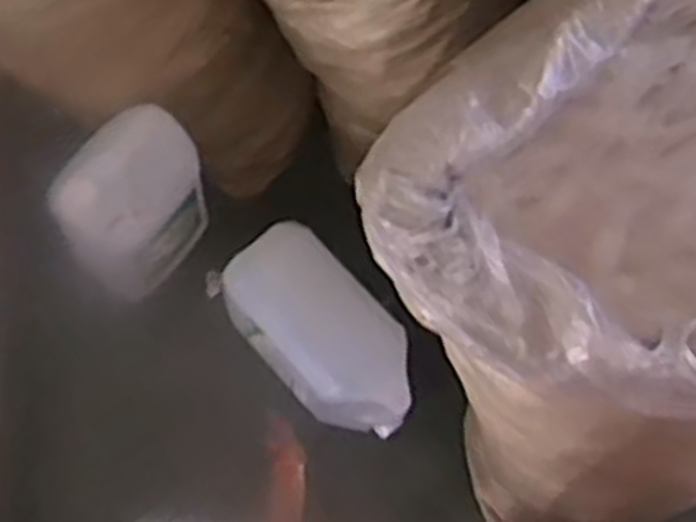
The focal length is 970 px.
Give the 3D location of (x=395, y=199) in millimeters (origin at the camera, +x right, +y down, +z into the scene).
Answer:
(49, -66, 1042)

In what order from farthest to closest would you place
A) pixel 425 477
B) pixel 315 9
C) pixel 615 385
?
pixel 425 477 → pixel 315 9 → pixel 615 385

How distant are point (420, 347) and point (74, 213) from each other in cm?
60.7

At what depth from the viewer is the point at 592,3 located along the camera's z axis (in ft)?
3.597

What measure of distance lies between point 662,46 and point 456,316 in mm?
386

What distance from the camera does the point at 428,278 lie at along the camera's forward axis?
1062mm

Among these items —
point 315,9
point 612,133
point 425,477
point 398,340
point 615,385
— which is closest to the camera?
point 615,385

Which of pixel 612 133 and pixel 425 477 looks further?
pixel 425 477

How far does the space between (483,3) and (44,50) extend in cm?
62.0

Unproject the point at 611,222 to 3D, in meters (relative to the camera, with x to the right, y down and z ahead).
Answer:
(0.345, -0.050, 1.313)

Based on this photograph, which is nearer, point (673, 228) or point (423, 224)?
point (423, 224)

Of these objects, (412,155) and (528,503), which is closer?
(412,155)

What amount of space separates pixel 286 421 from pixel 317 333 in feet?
0.510

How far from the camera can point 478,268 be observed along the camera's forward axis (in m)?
1.026

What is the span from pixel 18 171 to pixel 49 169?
0.050 metres

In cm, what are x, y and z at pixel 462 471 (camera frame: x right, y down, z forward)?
(18.8, 34.6, 160.7)

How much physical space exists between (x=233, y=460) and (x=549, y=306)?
2.232 ft

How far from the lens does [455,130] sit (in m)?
1.041

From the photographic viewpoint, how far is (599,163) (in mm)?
1313

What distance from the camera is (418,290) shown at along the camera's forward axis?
3.555 feet

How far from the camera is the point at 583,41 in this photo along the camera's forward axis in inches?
42.82

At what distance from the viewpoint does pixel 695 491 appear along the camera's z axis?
1318 millimetres

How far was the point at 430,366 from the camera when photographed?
5.215 ft
